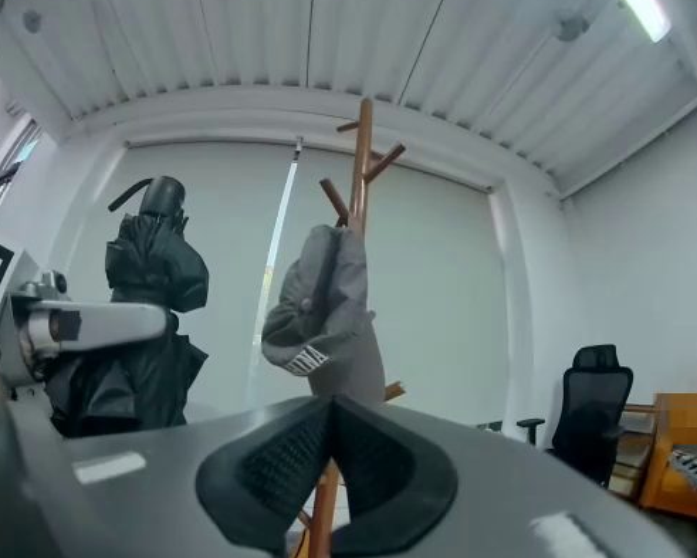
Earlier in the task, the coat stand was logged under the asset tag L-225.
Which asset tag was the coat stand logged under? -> L-225
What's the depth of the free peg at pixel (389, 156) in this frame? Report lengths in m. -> approx. 0.35 meters
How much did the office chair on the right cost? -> The photo can't tell us the chair's price.
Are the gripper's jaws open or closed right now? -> Mostly closed, tips together
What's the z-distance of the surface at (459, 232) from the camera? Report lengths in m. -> approx. 1.56 meters
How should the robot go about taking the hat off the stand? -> Pinch the soft fabric gently and lift it clear of the peg before pulling it away, so the stand doesn't tip.
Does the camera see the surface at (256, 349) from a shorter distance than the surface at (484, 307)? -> yep
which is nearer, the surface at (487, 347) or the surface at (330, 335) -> the surface at (330, 335)
